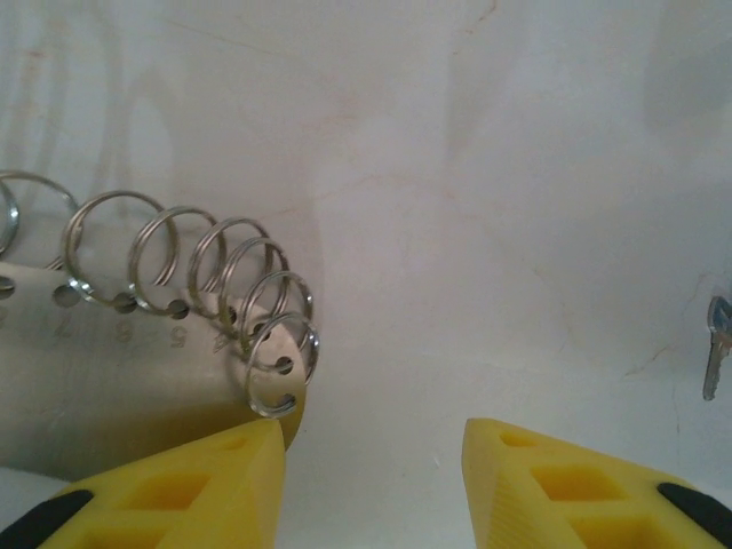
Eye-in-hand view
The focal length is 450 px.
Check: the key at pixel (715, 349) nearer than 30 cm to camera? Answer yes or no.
Yes
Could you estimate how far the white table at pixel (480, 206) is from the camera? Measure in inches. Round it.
About 6 in.
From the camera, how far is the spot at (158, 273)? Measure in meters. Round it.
Its depth is about 0.09 m.
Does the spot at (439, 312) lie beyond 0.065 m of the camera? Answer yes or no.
Yes
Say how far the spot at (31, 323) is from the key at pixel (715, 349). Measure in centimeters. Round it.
Close to 26 cm.
